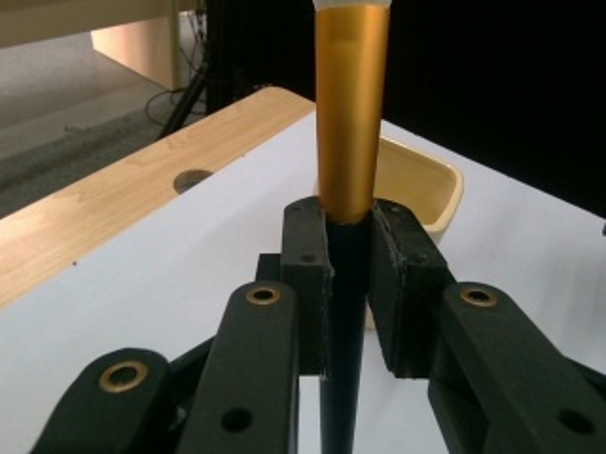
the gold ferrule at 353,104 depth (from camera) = 8.3 centimetres
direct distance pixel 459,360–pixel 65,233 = 36.9 centimetres
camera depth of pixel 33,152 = 140.5 centimetres
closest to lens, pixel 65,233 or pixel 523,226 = pixel 65,233
